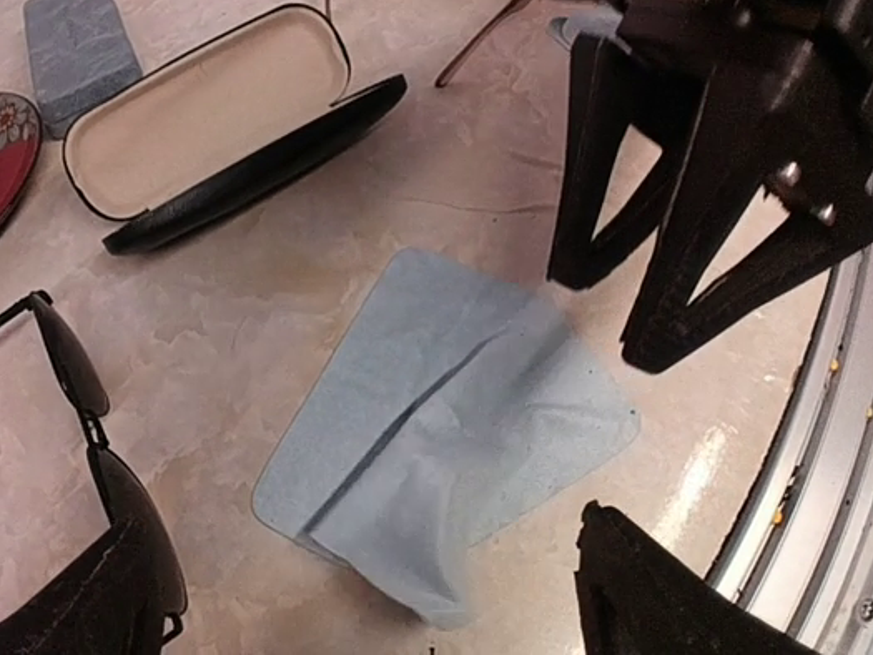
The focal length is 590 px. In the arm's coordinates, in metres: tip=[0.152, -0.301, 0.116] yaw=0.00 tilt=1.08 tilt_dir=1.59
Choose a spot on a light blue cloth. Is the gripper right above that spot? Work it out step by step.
Light blue cloth: at (461, 406)
Spot straight below the gripper: (377, 587)
Offset right in the picture ≈ 0.034 m
Offset up in the picture ≈ 0.069 m
Picture right, in the arm's axes = (cos(yaw), sin(yaw)) = (cos(0.00), sin(0.00)) = (1.000, 0.000)
Picture up, in the arm's axes = (-sin(yaw), cos(yaw)) = (0.000, 1.000)
Move = offset right × picture right + offset up × picture up = 0.034 × (1.000, 0.000) + 0.069 × (0.000, 1.000) = (0.034, 0.069) m
Goal = tip + move = (0.152, -0.301) + (0.034, 0.069) = (0.186, -0.232) m
Length of the move = √(0.034² + 0.069²) = 0.077 m
Lined up (within 0.02 m)? 0.077 ≥ 0.02, so no
